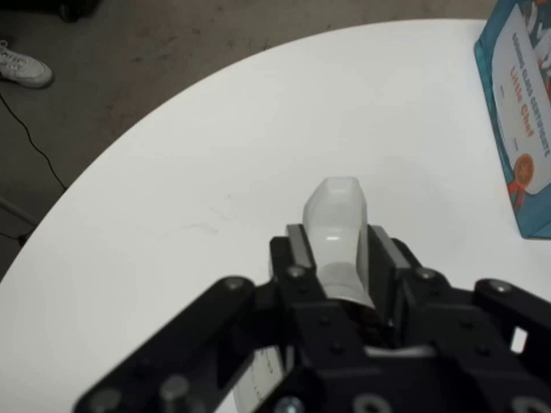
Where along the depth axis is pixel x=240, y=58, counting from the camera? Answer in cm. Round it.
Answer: approximately 142 cm
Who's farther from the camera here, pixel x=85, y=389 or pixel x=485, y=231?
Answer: pixel x=485, y=231
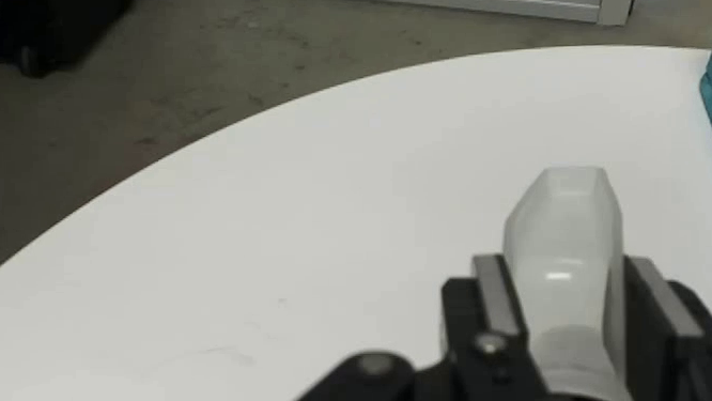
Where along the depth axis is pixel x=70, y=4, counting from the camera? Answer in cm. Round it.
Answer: approximately 168 cm
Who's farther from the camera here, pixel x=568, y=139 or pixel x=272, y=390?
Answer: pixel x=568, y=139
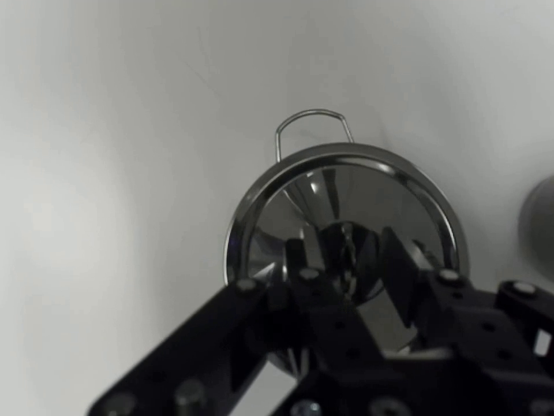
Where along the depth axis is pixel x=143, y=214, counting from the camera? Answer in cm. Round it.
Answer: approximately 25 cm
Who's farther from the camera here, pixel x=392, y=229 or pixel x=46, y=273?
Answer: pixel x=46, y=273
